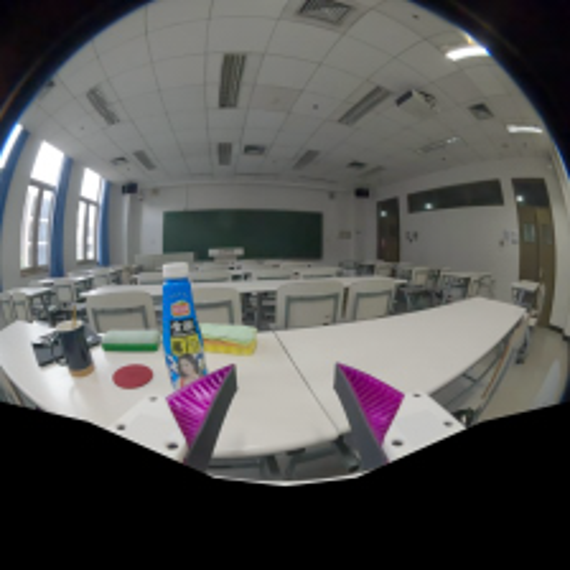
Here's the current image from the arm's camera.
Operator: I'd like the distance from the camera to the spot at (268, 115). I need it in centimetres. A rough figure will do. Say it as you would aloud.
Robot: Two hundred fifty-five centimetres.
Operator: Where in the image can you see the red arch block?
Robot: Not visible.
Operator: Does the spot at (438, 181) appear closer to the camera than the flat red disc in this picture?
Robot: Nope.
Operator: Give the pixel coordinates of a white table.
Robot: (357, 349)
